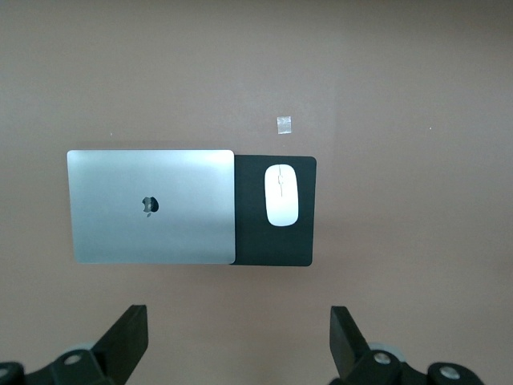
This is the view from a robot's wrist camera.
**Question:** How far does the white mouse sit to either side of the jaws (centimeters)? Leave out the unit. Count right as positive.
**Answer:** 5.3

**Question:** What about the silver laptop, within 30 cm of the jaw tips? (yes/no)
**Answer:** no

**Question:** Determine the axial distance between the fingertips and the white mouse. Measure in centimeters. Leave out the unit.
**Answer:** 41.1

